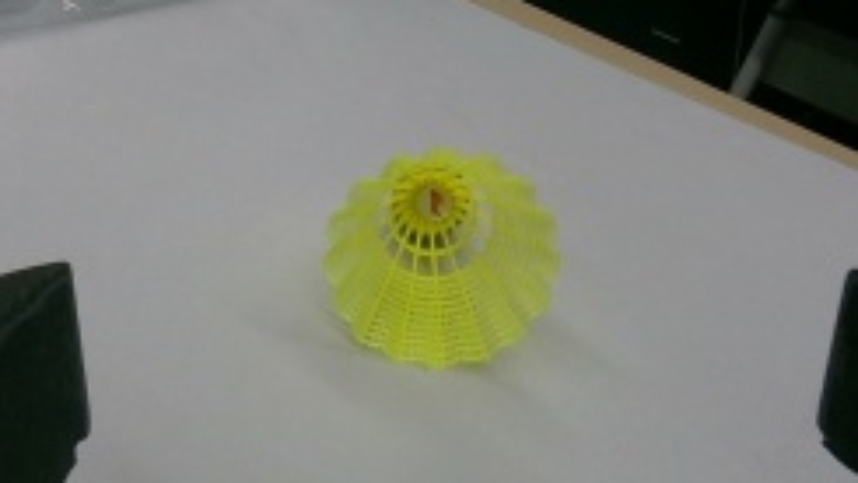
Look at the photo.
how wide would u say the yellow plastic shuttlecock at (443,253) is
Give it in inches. 2.5 inches
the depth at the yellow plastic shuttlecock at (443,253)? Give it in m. 0.238 metres
